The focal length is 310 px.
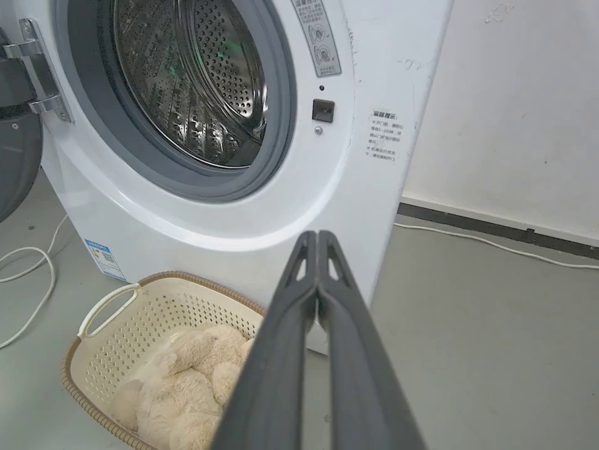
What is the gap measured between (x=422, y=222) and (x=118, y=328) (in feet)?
2.694

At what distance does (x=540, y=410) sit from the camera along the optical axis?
526 millimetres

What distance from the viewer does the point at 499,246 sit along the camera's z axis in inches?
32.99

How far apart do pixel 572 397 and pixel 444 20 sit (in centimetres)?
71.0

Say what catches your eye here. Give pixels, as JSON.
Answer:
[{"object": "looped cord", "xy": [53, 277]}]

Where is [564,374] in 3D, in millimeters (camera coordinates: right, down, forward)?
(531, 301, 574)

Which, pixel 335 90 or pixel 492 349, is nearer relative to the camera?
pixel 335 90

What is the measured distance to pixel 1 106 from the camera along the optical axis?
0.408 metres

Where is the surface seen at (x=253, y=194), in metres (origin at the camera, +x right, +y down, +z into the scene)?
(-0.065, -0.043, 0.425)

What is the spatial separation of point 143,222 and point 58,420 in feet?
1.214

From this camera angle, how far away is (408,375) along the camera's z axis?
1.896ft

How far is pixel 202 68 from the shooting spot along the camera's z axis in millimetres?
434

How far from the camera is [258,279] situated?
501 mm

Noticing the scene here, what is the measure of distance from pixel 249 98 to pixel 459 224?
73.7cm

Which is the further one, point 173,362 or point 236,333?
point 236,333

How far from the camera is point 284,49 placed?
11.60 inches

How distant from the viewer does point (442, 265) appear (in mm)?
797
